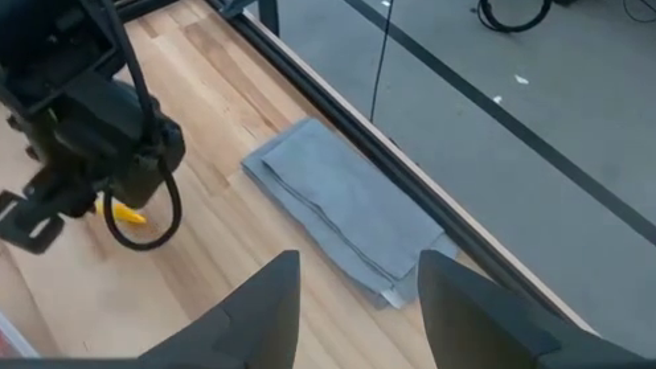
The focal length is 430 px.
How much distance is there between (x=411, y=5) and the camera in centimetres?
205.5

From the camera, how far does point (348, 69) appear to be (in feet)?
5.94

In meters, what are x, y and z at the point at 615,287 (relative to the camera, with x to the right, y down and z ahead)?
(0.931, 0.334, 1.380)

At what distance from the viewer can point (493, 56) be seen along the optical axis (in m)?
1.90

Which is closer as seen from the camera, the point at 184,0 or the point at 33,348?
the point at 33,348

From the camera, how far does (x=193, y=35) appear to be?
639 mm

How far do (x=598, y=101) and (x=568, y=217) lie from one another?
2.043 feet

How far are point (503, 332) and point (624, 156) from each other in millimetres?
1954

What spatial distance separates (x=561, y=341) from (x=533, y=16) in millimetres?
2315

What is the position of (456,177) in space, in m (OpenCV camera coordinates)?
(0.466, -0.024, 1.556)

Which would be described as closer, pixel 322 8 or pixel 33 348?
pixel 33 348

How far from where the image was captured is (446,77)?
71.45 inches

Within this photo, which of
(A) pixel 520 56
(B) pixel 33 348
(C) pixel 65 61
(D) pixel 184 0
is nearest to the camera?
(C) pixel 65 61

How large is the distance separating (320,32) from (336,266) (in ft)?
5.46

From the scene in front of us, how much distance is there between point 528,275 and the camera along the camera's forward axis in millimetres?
461

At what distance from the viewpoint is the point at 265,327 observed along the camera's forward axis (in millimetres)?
66

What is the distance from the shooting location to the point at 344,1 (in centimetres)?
204.6

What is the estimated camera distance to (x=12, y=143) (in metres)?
0.52

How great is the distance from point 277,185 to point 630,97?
1.92 m

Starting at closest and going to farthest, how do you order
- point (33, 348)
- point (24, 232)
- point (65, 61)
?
point (65, 61) < point (24, 232) < point (33, 348)

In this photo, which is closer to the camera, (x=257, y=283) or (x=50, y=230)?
(x=257, y=283)

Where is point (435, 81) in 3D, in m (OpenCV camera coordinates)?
(0.451, -0.431, 1.803)

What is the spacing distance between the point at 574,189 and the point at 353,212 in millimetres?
1390
